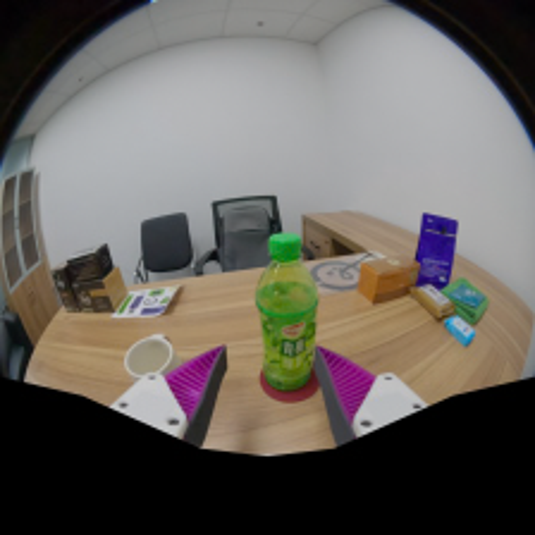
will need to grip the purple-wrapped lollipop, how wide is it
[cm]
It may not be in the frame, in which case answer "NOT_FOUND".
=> NOT_FOUND
What's the green plastic bottle's width in cm? It may not be in the frame, in which case answer "NOT_FOUND".
=> 5
Where in the image do you see the round dark red coaster, and how far from the camera (in cm)? It may not be in the frame, in which case answer "NOT_FOUND".
=> <290, 395>, 24 cm
Check whether the camera can see an orange box. True or false?
=> True.
